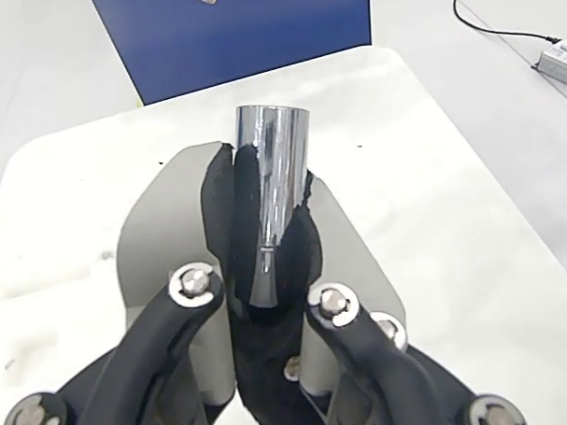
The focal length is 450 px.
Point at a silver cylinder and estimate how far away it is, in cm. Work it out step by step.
Pixel: (273, 136)
Edges: (263, 307), (273, 106)
Apparent size = sqrt((273 - 263)^2 + (307 - 106)^2) = 201 px
Physical size: about 5.2 cm
Distance from the camera = focal length * physical size / apparent size = 450 * 5.2 / 201 = 11.6 cm
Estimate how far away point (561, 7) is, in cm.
168.0
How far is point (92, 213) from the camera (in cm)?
54.8
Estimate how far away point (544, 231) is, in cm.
108.0
